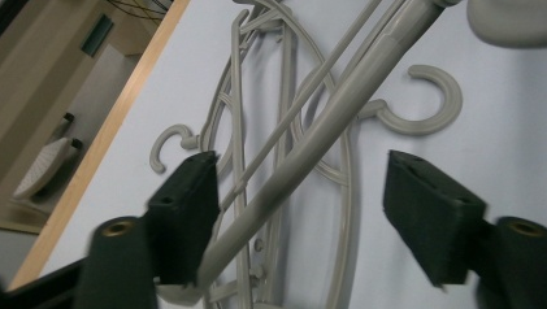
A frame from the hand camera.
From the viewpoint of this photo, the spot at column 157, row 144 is 35.1 cm away.
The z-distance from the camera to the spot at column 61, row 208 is 41.9 cm.
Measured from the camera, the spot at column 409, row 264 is 18.3 cm away.
